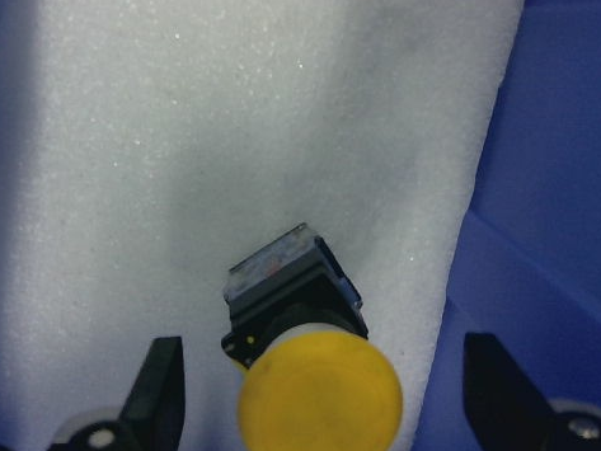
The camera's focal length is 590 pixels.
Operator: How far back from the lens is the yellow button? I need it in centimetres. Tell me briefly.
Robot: From where the picture was taken, the yellow button is about 13.5 centimetres away.
